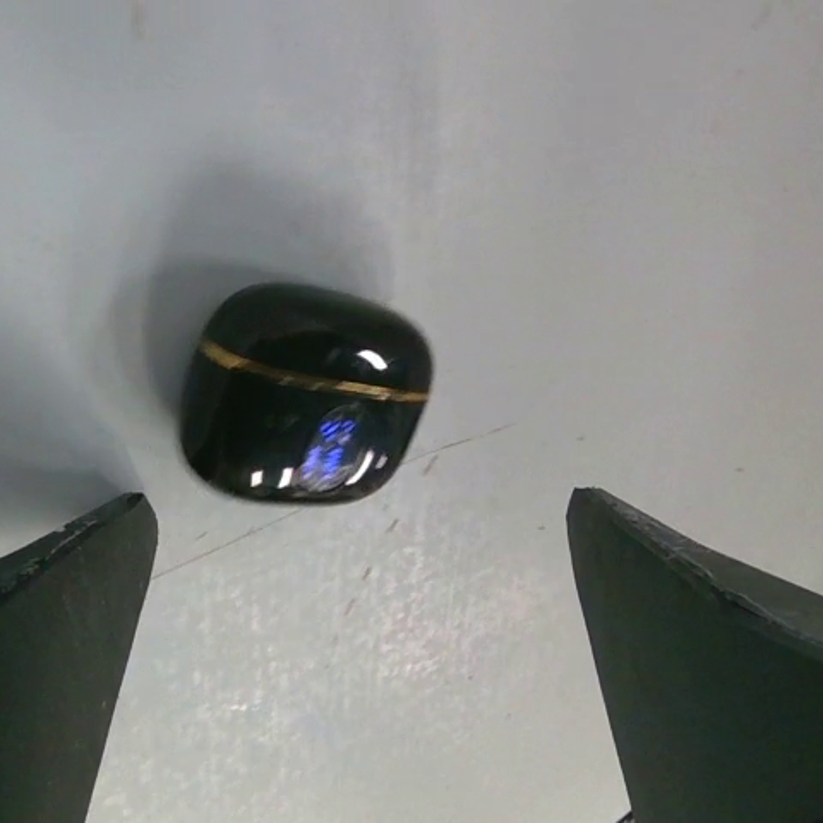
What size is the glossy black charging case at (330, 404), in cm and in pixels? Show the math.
Real size ~ 4.9 cm
Endpoints: (186, 369), (416, 426)
Apparent size = sqrt((416 - 186)**2 + (426 - 369)**2) = 237 px
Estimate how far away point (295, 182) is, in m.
0.14
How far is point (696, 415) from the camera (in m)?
0.28
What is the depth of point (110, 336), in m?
0.13
